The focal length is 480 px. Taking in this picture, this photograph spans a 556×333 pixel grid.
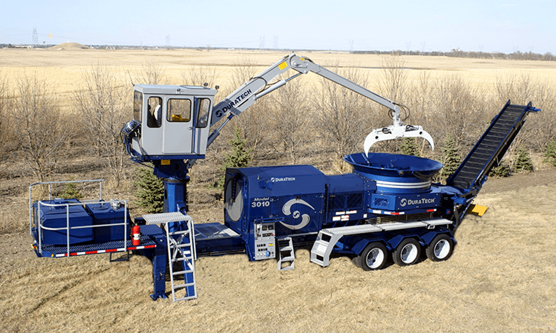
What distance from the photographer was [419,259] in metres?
13.0

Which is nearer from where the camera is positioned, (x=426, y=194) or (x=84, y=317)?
(x=84, y=317)

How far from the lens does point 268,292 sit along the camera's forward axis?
1081cm

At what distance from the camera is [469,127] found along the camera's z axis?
91.4 feet

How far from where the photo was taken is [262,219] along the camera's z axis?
11344mm

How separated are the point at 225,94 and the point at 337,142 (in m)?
7.84

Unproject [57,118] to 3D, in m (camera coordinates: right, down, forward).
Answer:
(-9.59, -2.08, 20.92)

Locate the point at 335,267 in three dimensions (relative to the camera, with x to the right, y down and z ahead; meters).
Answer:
(1.48, 2.60, 12.40)

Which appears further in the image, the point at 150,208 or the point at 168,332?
the point at 150,208

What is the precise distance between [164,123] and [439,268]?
310 inches

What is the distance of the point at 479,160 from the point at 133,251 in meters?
10.1

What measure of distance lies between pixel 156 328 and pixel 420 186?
756 cm

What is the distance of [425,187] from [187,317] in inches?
280

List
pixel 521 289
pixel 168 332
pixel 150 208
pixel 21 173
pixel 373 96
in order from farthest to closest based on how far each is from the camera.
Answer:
pixel 21 173
pixel 150 208
pixel 373 96
pixel 521 289
pixel 168 332

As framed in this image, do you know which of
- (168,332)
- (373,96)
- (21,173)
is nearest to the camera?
(168,332)

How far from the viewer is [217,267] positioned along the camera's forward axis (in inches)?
477

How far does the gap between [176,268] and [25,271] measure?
3.47 metres

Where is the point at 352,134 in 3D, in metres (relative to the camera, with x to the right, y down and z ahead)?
(3.65, -1.55, 23.53)

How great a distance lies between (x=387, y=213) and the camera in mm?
12539

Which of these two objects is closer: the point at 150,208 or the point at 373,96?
the point at 373,96

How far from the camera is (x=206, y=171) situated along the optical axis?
23.3 m

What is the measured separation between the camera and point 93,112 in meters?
20.3

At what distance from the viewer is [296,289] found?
11.0m
